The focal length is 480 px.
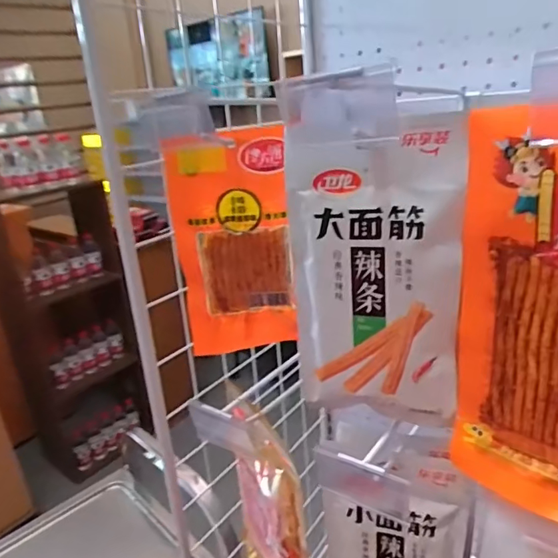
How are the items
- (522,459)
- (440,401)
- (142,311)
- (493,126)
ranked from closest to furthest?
(493,126)
(522,459)
(440,401)
(142,311)

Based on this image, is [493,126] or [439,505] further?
[439,505]

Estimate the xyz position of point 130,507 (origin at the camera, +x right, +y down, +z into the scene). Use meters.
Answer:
(-0.315, 0.483, 1.024)

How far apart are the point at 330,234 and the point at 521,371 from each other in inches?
6.33

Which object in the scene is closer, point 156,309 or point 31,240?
point 156,309

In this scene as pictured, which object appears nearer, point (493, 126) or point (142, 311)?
point (493, 126)

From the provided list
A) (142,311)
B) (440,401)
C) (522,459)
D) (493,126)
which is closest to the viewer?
(493,126)

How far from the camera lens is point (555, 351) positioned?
0.307 metres

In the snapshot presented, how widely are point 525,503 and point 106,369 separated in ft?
6.941

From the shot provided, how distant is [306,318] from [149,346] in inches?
7.03

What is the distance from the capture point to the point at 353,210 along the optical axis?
0.352 meters

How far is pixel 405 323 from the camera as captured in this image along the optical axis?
0.357 meters

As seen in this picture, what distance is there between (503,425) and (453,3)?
43.1 centimetres

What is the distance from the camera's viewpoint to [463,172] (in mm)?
324

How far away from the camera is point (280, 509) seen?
51.0cm

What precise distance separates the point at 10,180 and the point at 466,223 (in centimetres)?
191.3

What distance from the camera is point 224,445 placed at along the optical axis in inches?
24.16

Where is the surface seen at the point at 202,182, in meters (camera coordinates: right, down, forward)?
(-0.069, -0.087, 0.436)

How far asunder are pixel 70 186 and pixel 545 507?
1.937m

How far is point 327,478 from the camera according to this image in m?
0.446

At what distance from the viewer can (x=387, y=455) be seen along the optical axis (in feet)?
1.383

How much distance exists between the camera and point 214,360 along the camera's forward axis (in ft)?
1.860

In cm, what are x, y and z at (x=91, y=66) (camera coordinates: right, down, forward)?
(-15.7, -17.7, 40.4)
